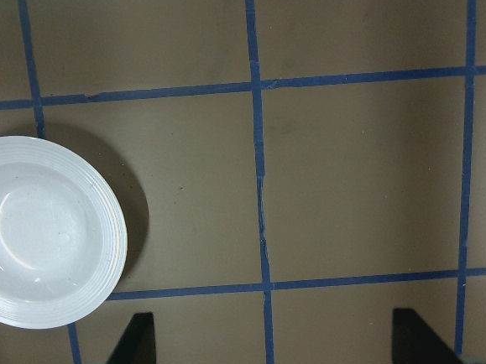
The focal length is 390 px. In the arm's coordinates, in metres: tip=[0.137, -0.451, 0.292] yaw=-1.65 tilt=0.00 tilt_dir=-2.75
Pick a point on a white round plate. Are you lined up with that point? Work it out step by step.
White round plate: pixel (49, 229)
Spot straight below the gripper: (252, 198)
Gap right in the picture ~ -0.237 m
Gap up in the picture ~ -0.029 m
Picture right, in the arm's axes = (cos(yaw), sin(yaw)) = (cos(-1.65), sin(-1.65)) = (-0.079, -0.997)
Picture up, in the arm's axes = (-sin(yaw), cos(yaw)) = (0.997, -0.079)
Move = gap right * picture right + gap up * picture up = -0.237 * (-0.079, -0.997) + (-0.029) * (0.997, -0.079) = (-0.010, 0.239) m
New position = tip + move = (0.137, -0.451) + (-0.010, 0.239) = (0.127, -0.212) m
Length of the move = sqrt((-0.010)**2 + 0.239**2) = 0.239 m
Lined up (within 0.02 m)? 0.239 >= 0.02, so no
